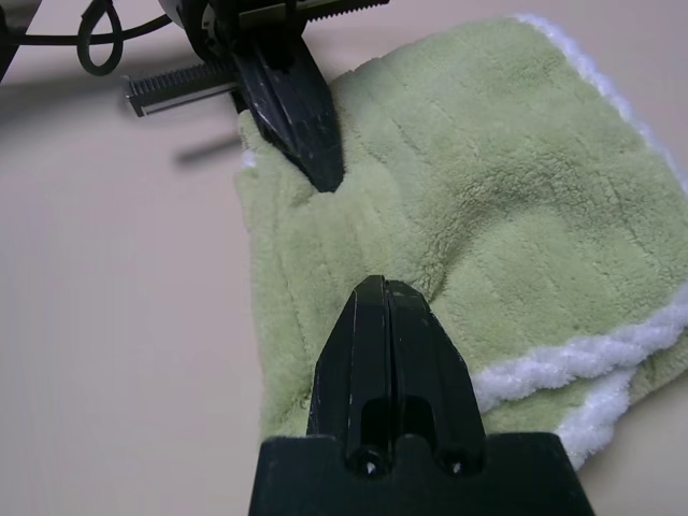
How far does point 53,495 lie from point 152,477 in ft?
0.09

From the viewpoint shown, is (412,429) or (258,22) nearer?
(412,429)

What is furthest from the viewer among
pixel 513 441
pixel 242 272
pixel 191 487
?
pixel 242 272

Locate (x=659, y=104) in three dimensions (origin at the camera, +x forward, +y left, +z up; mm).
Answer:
(182, -139, 68)

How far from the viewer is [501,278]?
126 millimetres

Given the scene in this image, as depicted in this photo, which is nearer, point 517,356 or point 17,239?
point 517,356

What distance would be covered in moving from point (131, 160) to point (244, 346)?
0.12m

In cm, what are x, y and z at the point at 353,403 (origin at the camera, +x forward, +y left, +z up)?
(7.8, -0.2, -2.6)

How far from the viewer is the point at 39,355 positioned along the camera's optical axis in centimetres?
13.4

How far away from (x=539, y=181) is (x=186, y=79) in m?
0.15

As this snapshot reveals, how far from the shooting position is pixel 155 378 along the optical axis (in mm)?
125

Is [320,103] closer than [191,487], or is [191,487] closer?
[191,487]

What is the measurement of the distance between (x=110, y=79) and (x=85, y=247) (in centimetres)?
13.3

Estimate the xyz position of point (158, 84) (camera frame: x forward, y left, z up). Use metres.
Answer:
(0.185, 0.080, 0.078)

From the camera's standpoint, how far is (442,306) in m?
0.13

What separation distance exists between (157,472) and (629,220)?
14.9cm

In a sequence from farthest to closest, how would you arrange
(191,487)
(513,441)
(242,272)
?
1. (242,272)
2. (191,487)
3. (513,441)

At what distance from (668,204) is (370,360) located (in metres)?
0.10

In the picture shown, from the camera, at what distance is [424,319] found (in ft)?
0.32

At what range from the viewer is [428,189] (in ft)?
0.46

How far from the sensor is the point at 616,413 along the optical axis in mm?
106

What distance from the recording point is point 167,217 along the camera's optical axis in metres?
0.17

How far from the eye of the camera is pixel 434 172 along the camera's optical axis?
14.1 centimetres
